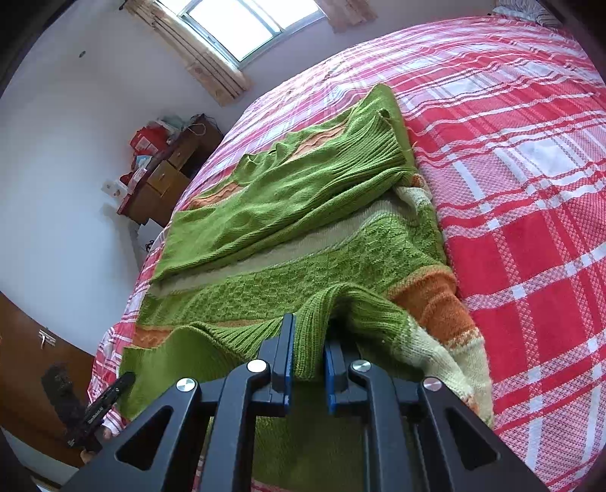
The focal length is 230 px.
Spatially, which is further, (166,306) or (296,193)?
(166,306)

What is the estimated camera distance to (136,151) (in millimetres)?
1645

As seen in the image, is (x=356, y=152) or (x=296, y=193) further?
(x=296, y=193)

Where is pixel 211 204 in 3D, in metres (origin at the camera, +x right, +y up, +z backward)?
(-0.156, 0.093, -0.358)

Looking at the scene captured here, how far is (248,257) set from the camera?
202 mm

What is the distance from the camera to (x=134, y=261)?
159.1 cm

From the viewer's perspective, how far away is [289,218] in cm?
17.6

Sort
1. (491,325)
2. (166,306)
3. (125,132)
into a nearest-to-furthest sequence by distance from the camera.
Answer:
(491,325), (166,306), (125,132)

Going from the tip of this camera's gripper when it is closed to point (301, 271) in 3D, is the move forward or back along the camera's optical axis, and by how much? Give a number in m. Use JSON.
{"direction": "forward", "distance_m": 0.028}

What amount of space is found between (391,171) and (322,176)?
0.067 metres

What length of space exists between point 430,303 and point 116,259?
2096 millimetres

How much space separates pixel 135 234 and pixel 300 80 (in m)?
1.807

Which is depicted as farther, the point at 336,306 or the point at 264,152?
the point at 264,152

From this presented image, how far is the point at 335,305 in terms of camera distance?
10.0 cm

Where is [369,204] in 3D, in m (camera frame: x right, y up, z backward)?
(0.042, 0.036, -0.144)

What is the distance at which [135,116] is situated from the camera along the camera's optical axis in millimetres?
1668

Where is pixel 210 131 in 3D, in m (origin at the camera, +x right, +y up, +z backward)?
(-0.944, 1.283, -1.916)

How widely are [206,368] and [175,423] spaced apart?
0.319 ft

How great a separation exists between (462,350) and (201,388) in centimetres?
10.0

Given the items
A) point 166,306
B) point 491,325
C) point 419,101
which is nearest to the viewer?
point 491,325

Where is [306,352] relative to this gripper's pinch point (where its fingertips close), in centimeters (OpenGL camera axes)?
(-0.1, -0.2, 3.7)

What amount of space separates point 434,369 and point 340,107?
13.92 inches

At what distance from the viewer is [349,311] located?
99 mm

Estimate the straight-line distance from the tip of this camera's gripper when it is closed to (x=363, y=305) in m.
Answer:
0.044

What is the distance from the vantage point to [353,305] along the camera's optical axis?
98mm

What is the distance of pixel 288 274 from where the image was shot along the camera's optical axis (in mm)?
163

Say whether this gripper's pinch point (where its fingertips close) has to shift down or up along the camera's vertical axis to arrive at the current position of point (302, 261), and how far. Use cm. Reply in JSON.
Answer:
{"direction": "up", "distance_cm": 3.5}
